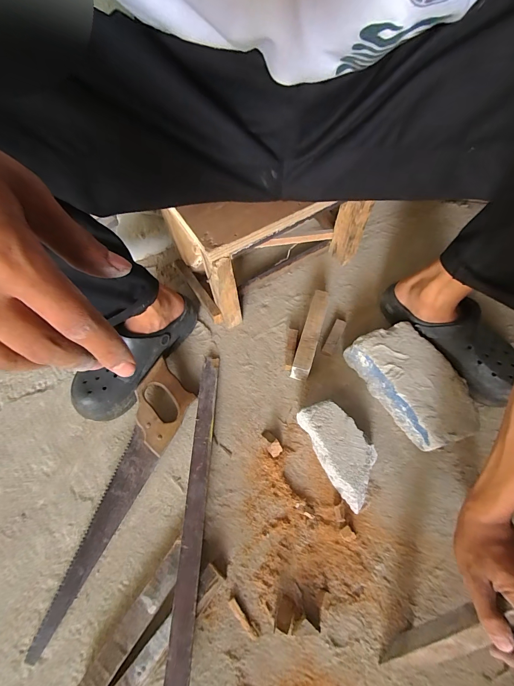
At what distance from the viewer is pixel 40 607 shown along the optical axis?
0.438 m

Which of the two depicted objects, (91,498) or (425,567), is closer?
(425,567)

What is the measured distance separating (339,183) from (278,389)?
34.1 centimetres

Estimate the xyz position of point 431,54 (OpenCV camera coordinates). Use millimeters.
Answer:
(157, -259, 280)

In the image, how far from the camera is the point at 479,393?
50.1 centimetres

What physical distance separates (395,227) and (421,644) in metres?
0.728

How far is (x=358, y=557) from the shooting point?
0.452m

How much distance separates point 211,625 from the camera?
1.388 feet

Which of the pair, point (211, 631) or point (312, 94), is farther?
point (211, 631)

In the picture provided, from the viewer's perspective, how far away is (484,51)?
0.256 meters

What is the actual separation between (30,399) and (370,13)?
27.51 inches

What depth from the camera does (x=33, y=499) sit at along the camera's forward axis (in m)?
0.502

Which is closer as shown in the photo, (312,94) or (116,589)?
(312,94)

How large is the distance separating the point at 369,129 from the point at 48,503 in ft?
2.244

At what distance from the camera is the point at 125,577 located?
1.483 feet

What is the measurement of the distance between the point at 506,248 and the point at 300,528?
0.467 meters

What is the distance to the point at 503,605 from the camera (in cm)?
31.4

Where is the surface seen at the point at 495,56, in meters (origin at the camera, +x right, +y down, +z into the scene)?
(0.193, -0.232, 0.253)

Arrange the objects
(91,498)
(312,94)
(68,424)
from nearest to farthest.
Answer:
1. (312,94)
2. (91,498)
3. (68,424)

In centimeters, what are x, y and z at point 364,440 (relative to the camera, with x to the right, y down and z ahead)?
(15.7, 14.2, 45.6)

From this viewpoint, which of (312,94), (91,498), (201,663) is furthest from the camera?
(91,498)

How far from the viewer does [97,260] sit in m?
0.174

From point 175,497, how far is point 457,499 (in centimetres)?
43.4
